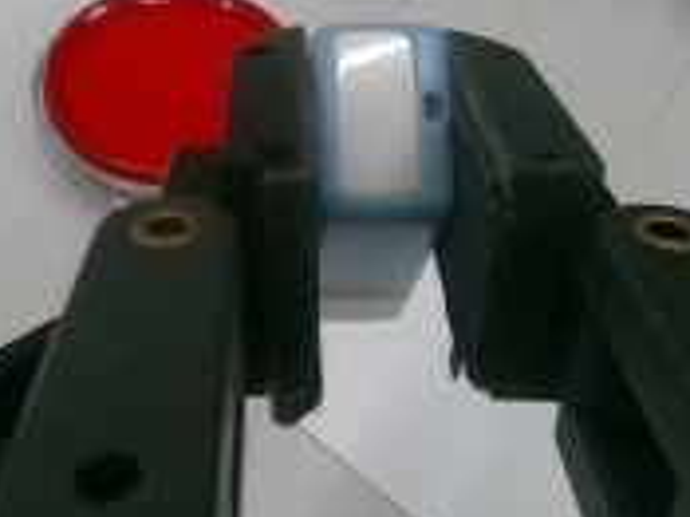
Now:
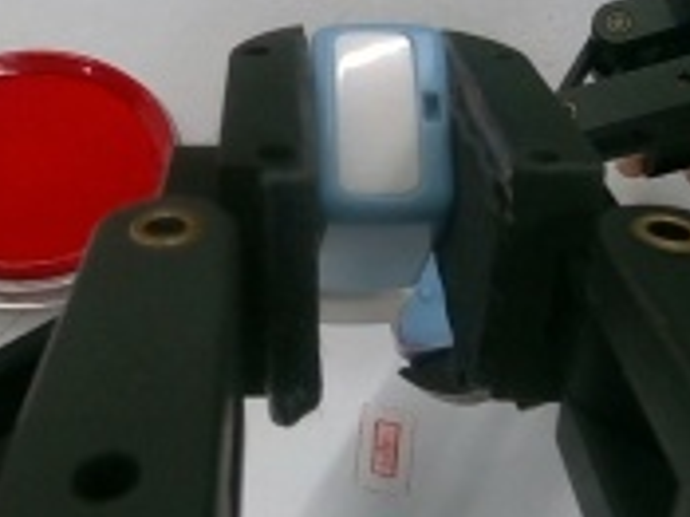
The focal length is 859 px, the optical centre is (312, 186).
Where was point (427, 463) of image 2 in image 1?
hidden
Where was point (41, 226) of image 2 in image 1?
[189, 140]
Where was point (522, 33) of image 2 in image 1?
out of view
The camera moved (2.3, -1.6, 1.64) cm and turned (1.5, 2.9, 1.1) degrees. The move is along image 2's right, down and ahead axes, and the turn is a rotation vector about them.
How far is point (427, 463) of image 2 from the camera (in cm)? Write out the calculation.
Same point in image 1: hidden, so can't triangulate
Depth ~ 20.9 cm
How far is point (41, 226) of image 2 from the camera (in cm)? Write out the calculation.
Same point in image 1: (189, 140)
Lens distortion: small
Corrected for the turn = (189, 140) rotated by (-1.5, -2.9, -1.1) degrees = (144, 165)
Disparity in x = 144 - 41 = 103 px
Pixels from centre = 144 - 312 = -168 px
Depth = (focal length * move right - pixels from centre * move ahead) / disparity = (859 * 2.3 - (-168) * 1.64) / 103 = (1975.7 - (-275.52)) / 103 = 2251.22 / 103 = 21.9 cm
